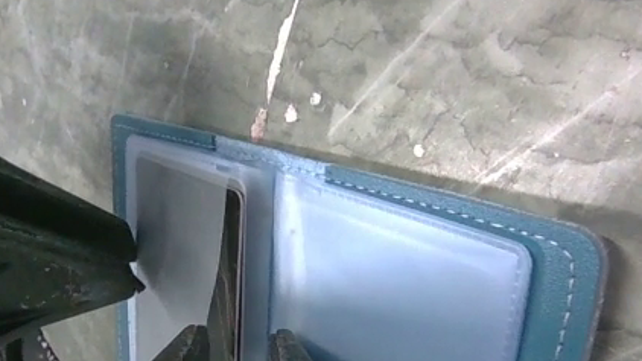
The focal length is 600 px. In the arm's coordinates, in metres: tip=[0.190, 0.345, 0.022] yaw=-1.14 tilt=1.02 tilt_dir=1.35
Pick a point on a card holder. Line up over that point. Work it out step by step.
Card holder: at (440, 303)
Going straight down, the gripper lands at: (282, 321)
Offset right in the picture ≈ 0.049 m
Offset up in the picture ≈ 0.022 m
Picture right, in the arm's axes = (cos(yaw), sin(yaw)) = (cos(-1.14), sin(-1.14)) = (0.418, -0.909)
Picture up, in the arm's axes = (-sin(yaw), cos(yaw)) = (0.909, 0.418)
Move = offset right × picture right + offset up × picture up = 0.049 × (0.418, -0.909) + 0.022 × (0.909, 0.418) = (0.040, -0.035) m
New position = tip + move = (0.190, 0.345) + (0.040, -0.035) = (0.230, 0.310) m
Distance to move = √(0.040² + (-0.035)²) = 0.053 m
Lined up already (within 0.02 m)? 0.053 ≥ 0.02, so no
